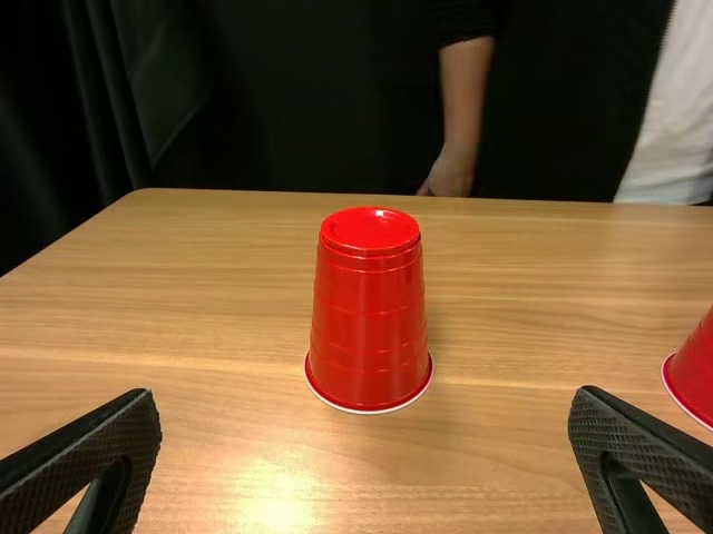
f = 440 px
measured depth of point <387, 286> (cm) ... 25
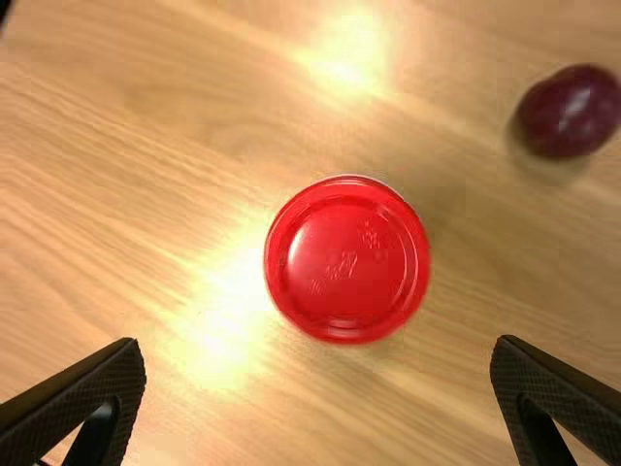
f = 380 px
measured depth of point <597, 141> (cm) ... 20
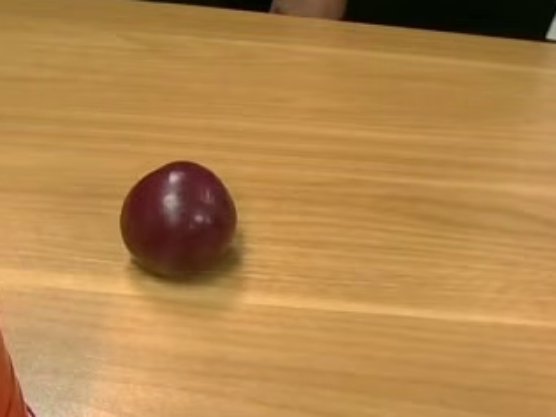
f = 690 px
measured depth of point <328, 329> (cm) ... 31
